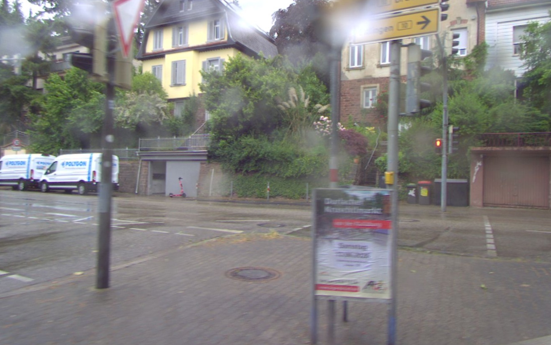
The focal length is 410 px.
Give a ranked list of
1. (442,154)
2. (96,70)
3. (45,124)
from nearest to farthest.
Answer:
1. (96,70)
2. (442,154)
3. (45,124)

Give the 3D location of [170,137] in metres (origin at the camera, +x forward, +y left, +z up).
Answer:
(30.95, 8.07, 2.57)

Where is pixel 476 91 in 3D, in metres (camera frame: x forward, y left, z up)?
(21.90, -10.09, 3.95)

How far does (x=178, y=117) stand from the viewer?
1272 inches

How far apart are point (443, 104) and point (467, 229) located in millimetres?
11421

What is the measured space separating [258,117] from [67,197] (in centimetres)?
1309

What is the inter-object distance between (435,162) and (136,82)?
22410 mm

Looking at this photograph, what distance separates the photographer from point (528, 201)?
722 inches

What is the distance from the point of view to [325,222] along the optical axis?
3468 millimetres

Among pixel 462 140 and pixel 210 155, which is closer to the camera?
pixel 462 140

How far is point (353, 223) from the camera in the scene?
3.49 metres

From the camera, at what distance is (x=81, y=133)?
3295 centimetres

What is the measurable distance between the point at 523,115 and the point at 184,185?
60.1 ft

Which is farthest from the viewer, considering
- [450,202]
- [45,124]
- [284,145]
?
[45,124]

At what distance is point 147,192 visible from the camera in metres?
26.9

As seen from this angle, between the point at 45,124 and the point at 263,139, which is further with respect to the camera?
the point at 45,124

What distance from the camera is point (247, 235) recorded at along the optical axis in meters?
8.39

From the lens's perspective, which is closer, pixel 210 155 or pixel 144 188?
pixel 210 155

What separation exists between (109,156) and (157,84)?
31.9 ft

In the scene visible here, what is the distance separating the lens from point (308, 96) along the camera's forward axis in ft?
96.7

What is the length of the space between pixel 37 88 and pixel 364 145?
1208 inches

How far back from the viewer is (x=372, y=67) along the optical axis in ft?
23.9

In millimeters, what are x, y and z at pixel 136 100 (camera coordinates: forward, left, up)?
(28548, 9922, 4932)
